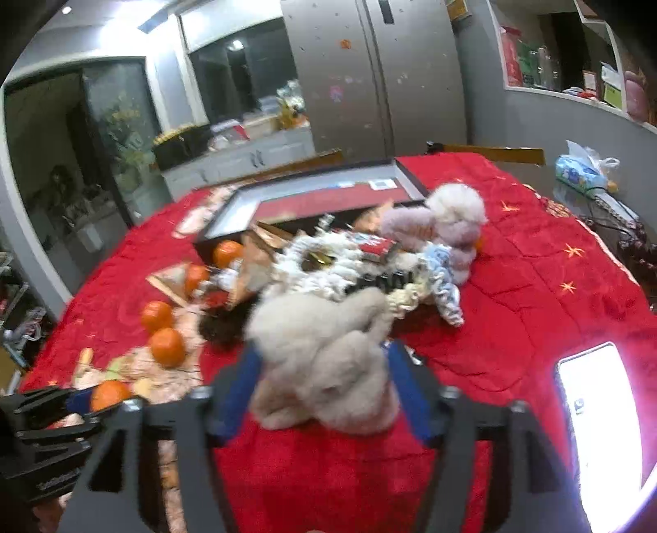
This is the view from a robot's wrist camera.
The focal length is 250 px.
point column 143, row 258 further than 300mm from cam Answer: Yes
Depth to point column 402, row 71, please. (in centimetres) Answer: 93.5
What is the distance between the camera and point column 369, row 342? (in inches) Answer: 4.6
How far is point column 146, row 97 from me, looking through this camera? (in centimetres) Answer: 140.2
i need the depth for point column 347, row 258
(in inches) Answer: 7.1
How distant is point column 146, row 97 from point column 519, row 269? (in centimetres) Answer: 272.7
